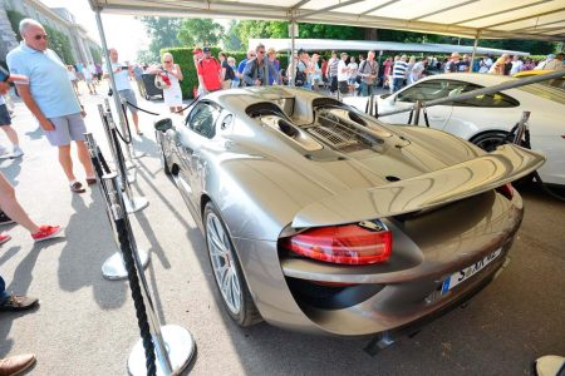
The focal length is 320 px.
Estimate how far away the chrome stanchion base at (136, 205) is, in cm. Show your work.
Edges: (124, 203), (149, 203)
Actual size ≈ 28.7 cm
Size in the image = 149 - 124 = 25 px
Depth = focal length * actual size / size in the image = 320 * 28.7 / 25 = 367.4 cm
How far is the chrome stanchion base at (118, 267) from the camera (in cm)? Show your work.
Edges: (101, 269), (149, 261)
Actual size ≈ 40.3 cm
Size in the image = sqrt((149 - 101)^2 + (269 - 261)^2) = 49 px
Depth = focal length * actual size / size in the image = 320 * 40.3 / 49 = 263.2 cm
